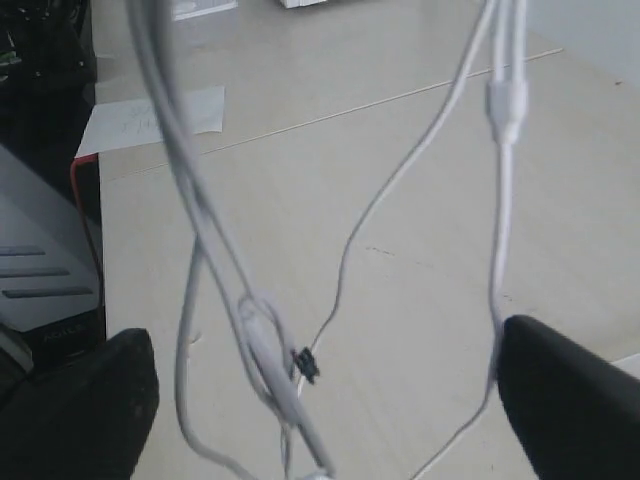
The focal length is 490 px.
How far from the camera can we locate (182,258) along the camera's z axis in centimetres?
51.6

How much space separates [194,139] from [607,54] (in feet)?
1.869

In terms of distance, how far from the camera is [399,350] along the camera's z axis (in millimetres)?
410

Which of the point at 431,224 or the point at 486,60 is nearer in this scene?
the point at 431,224

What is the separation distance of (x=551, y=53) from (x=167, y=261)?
615 mm

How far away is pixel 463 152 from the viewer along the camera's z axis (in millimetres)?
589

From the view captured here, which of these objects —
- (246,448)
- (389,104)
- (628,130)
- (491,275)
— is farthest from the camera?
(389,104)

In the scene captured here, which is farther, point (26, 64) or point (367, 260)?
point (26, 64)

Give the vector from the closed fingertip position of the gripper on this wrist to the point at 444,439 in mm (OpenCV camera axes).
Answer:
(89, 123, 235)

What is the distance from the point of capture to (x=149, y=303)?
478mm

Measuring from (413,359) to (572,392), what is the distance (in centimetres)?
32.5

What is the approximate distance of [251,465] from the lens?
358 millimetres

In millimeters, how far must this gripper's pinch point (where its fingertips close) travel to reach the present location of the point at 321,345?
310

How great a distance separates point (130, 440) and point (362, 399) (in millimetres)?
301

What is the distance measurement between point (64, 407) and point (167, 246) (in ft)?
1.524

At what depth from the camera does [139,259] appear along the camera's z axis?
0.522 meters

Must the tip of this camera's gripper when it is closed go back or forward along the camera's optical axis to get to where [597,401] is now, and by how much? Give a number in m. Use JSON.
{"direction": "back", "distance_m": 0.038}

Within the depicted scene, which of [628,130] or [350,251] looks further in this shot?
[628,130]

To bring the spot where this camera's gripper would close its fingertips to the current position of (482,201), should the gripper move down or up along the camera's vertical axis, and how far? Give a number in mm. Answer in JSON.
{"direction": "up", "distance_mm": 54}

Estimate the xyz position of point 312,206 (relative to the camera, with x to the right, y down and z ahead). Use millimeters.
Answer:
(-7, -16, 551)

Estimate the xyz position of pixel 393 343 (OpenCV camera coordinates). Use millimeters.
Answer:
(63, 104, 415)

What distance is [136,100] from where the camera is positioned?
78.4 centimetres

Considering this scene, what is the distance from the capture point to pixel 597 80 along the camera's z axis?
2.188 feet

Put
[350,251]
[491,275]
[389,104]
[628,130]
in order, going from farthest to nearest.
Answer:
[389,104]
[628,130]
[350,251]
[491,275]

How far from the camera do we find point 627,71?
2.123 feet

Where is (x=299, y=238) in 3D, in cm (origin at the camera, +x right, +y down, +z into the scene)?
(-2.0, 1.9, 51.6)

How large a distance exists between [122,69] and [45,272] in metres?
0.573
